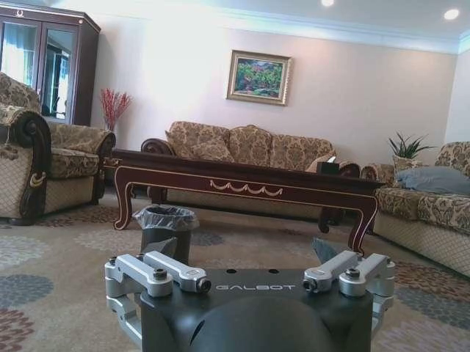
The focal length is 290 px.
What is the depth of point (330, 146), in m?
3.537
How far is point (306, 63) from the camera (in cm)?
379.5
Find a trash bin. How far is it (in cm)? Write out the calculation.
Pixel: (162, 223)
Opposite edges: (138, 222), (190, 237)
Size in pixels = sqrt((190 - 138)^2 + (237 - 222)^2) = 54 px
Real size: about 23.5 cm
Distance = focal length * real size / size in pixels = 290 * 23.5 / 54 = 126.2 cm
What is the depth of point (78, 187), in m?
2.160
